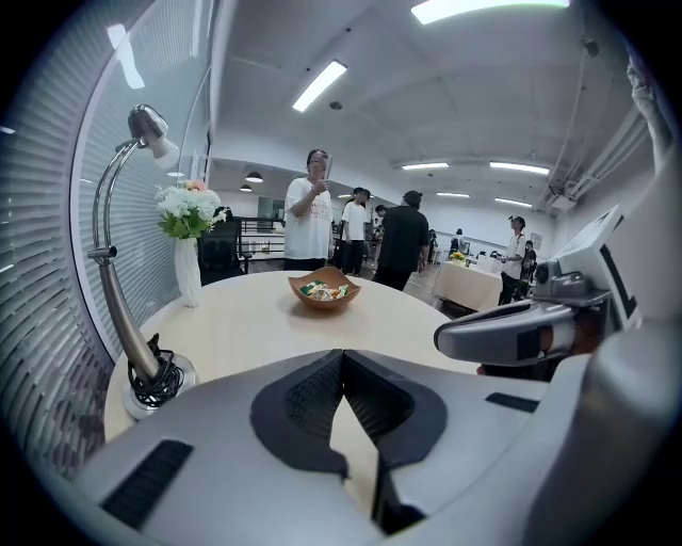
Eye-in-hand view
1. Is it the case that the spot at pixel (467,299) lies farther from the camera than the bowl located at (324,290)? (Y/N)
Y
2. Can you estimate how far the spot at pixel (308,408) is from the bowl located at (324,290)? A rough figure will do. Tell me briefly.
Around 44cm.
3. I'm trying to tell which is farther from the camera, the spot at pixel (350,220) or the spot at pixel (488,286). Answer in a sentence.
The spot at pixel (350,220) is more distant.
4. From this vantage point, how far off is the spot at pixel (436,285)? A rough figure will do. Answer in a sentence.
The depth is 210cm.
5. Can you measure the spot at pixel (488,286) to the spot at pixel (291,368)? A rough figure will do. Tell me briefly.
Approximately 240cm.
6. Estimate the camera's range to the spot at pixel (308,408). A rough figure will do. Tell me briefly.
Roughly 7cm from the viewpoint.
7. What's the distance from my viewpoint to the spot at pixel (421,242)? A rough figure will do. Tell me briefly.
Maybe 144cm.
